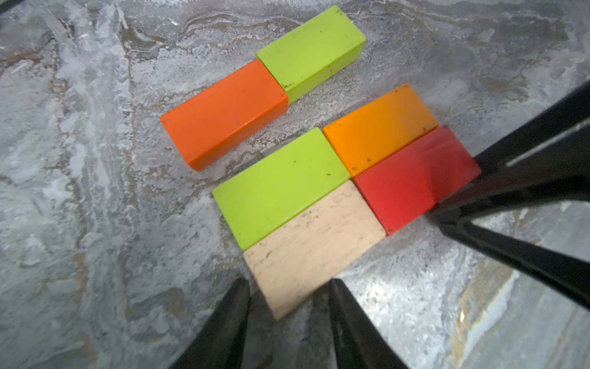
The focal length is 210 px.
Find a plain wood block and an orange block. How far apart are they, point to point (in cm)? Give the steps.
Plain wood block: at (324, 239), depth ≈ 8.9 cm
Orange block: at (214, 122), depth ≈ 9.7 cm
Offset across the image ≈ 7.1 cm
Depth offset = 9.7 - 8.9 = 0.8 cm
Total distance = √(offset across the image² + depth offset²) = √(7.1² + 0.8²) = 7.1 cm
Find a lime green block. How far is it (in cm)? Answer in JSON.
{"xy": [310, 54], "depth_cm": 10.9}
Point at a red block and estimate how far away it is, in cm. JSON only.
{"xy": [402, 187], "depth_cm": 9.3}
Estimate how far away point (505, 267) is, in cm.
10.0
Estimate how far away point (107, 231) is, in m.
0.10
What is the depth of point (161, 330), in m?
0.09
